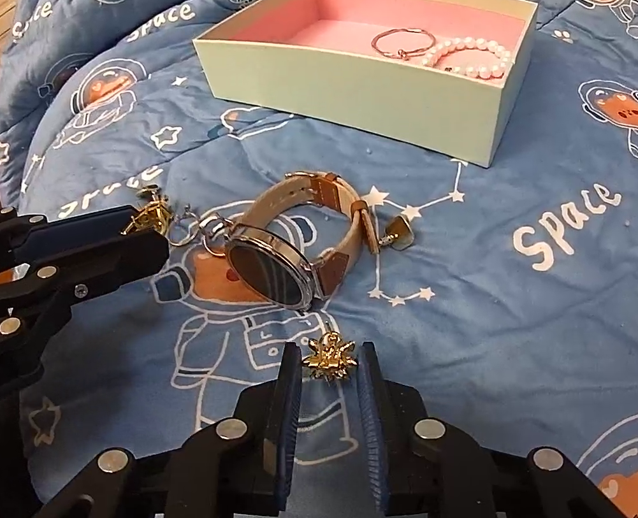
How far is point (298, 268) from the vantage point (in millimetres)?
140

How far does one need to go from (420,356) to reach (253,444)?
0.256 feet

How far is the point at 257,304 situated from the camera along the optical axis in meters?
0.159

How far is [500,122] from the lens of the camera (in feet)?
0.557

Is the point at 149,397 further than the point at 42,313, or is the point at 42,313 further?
the point at 149,397

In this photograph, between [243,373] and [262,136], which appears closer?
[243,373]

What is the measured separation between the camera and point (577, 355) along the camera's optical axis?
12.2 centimetres

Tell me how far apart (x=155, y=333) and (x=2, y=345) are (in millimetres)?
79

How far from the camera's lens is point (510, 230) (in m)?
0.159

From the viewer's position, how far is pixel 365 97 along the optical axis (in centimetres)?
19.1

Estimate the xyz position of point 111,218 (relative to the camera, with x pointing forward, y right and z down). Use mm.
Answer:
(151, -89, -17)

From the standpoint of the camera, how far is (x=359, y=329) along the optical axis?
146mm

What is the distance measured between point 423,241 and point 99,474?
14.6 centimetres

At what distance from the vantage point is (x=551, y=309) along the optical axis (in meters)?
0.135

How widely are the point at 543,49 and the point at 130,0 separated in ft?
1.259

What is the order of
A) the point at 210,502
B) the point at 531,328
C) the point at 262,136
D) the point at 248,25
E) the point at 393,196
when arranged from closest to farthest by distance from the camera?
the point at 210,502 → the point at 531,328 → the point at 393,196 → the point at 262,136 → the point at 248,25

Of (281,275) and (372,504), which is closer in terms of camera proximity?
(372,504)

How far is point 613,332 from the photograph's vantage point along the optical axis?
0.123 m

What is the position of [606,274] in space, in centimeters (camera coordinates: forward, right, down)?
(13.7, 12.5, 0.7)

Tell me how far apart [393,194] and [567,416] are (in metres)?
0.124

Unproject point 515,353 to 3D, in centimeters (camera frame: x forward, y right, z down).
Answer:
(12.9, 7.2, 3.5)

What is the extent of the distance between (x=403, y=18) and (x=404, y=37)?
0.022 meters

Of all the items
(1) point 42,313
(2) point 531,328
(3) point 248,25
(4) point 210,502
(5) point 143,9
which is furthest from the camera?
(5) point 143,9
